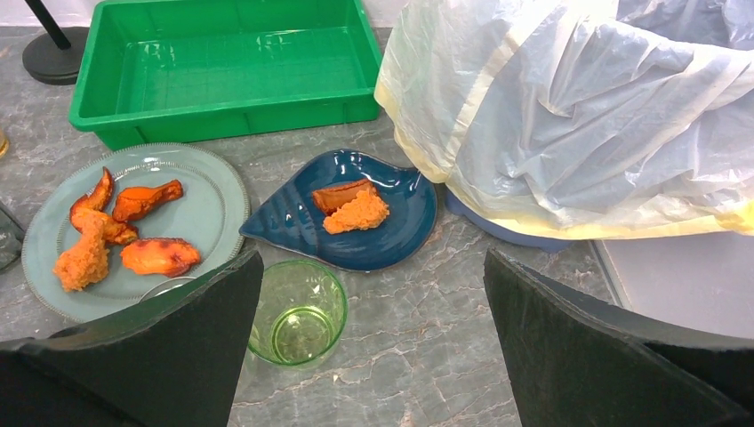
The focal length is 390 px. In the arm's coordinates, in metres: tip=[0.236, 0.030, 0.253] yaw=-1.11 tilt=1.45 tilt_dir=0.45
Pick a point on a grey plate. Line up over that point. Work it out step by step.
Grey plate: at (203, 218)
Where the gripper would land: (358, 375)
Error right in the picture ≈ -0.174 m
Error up in the picture ≈ 0.159 m
Picture right, in the arm's axes = (cos(yaw), sin(yaw)) = (cos(-1.11), sin(-1.11)) = (0.445, -0.896)
Picture up, in the arm's axes = (-sin(yaw), cos(yaw)) = (0.896, 0.445)
Move = error right · picture right + error up · picture up = -0.174 · (0.445, -0.896) + 0.159 · (0.896, 0.445) = (0.065, 0.227) m
Goal = tip + move = (0.236, 0.030) + (0.065, 0.227) = (0.301, 0.257) m
Distance to move = √(0.065² + 0.227²) = 0.236 m
Lined up already (within 0.02 m)? 0.236 ≥ 0.02, so no
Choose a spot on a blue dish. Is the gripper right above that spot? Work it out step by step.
Blue dish: at (284, 224)
Where the gripper would land: (358, 375)
Error right in the picture ≈ -0.084 m
Error up in the picture ≈ 0.150 m
Picture right, in the arm's axes = (cos(yaw), sin(yaw)) = (cos(-1.11), sin(-1.11)) = (0.445, -0.896)
Picture up, in the arm's axes = (-sin(yaw), cos(yaw)) = (0.896, 0.445)
Move = error right · picture right + error up · picture up = -0.084 · (0.445, -0.896) + 0.150 · (0.896, 0.445) = (0.097, 0.142) m
Goal = tip + move = (0.236, 0.030) + (0.097, 0.142) = (0.333, 0.172) m
Distance to move = √(0.097² + 0.142²) = 0.172 m
Lined up (within 0.02 m)? 0.172 ≥ 0.02, so no
